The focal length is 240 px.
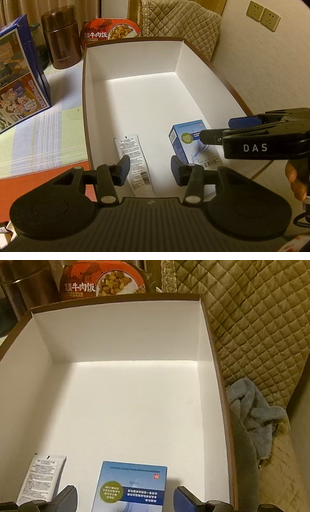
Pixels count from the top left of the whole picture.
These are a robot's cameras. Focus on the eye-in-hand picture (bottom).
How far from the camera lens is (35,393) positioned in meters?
0.327

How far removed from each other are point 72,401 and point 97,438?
3.06 inches

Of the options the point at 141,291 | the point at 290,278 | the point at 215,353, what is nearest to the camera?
the point at 215,353

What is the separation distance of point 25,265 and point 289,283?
548 millimetres

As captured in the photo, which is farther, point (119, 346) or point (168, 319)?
point (119, 346)

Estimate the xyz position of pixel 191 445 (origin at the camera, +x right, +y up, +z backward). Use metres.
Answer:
(0.043, -0.069, -0.278)

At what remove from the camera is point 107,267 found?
406mm

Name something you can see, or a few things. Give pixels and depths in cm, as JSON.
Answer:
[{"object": "blue cardboard carton", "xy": [128, 507], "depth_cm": 19.1}]

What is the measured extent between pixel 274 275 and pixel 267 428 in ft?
1.221

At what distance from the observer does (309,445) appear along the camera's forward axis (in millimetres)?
649

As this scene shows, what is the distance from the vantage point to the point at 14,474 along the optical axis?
0.242 metres

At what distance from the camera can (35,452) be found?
0.274 m

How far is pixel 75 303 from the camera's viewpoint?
1.024 ft

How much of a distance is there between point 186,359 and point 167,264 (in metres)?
0.223

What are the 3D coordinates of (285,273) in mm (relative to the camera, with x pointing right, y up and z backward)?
(296, 266, -448)

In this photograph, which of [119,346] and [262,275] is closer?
[119,346]

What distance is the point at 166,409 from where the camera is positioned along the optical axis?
31.7 centimetres

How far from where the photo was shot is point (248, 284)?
1.569 feet
